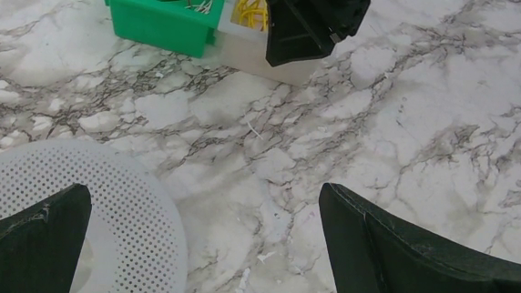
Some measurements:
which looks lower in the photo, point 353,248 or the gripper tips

point 353,248

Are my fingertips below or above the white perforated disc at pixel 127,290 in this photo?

above

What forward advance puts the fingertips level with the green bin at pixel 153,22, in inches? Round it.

11 in

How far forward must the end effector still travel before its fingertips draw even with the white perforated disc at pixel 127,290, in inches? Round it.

1 in

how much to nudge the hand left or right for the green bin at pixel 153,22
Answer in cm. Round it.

left by 7 cm

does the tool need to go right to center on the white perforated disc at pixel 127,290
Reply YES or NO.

NO

